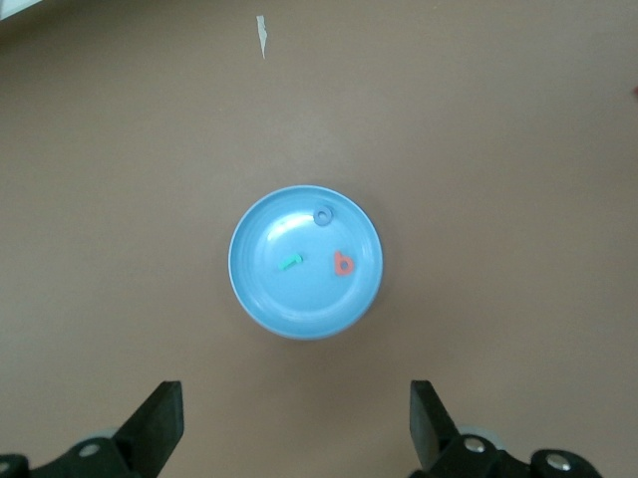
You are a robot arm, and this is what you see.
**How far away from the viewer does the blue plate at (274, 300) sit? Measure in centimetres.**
51.8

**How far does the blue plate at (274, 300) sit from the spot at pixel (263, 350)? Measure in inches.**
2.9

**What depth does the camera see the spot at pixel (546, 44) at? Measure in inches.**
20.0

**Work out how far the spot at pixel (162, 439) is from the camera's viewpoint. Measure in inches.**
5.2

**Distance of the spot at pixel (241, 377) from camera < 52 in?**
Yes.

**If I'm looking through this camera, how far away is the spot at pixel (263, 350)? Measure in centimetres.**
52.8

